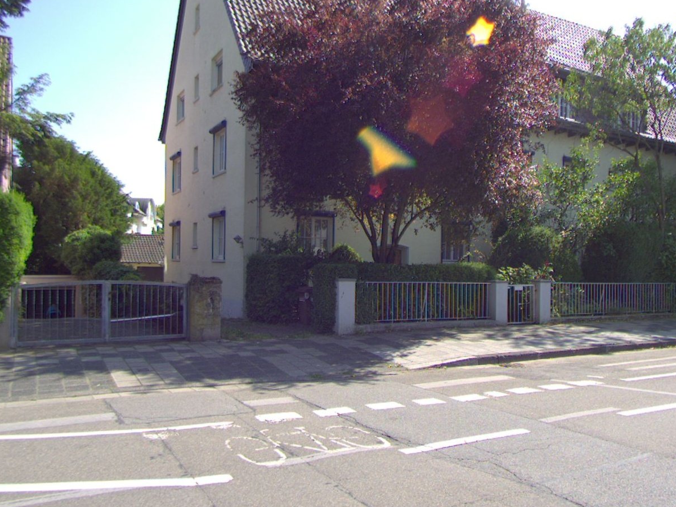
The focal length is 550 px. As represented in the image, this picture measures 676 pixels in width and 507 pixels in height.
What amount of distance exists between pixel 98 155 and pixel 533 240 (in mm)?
25300

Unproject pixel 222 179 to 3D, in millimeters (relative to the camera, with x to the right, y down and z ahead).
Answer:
(-3912, -2404, 18651)

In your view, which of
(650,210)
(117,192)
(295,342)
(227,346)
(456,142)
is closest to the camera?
(227,346)

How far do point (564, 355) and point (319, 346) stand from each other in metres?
4.29

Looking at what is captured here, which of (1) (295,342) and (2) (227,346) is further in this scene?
(1) (295,342)

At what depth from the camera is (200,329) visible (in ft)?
34.1

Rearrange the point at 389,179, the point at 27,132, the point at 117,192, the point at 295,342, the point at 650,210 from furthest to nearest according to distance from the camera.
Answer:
1. the point at 117,192
2. the point at 650,210
3. the point at 27,132
4. the point at 389,179
5. the point at 295,342

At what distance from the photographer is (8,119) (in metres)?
14.3

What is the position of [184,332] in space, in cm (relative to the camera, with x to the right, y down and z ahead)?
(-288, 143, 1026)

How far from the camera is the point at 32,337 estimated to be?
920 cm

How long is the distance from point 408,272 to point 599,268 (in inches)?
314

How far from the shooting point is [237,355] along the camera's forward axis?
8676mm

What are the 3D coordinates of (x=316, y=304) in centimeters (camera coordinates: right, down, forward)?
(-49, 108, 1205)

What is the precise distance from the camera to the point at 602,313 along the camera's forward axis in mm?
16193

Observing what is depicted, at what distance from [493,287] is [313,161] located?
5675 mm

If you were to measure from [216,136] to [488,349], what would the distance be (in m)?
13.4

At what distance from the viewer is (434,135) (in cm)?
1108

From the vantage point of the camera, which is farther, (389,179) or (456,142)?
(389,179)

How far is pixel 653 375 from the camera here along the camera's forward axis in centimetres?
798

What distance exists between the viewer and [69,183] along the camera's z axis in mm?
28988

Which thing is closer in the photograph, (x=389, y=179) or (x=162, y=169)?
(x=389, y=179)

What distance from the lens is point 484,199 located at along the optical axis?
1250 centimetres

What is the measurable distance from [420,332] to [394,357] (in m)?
2.23
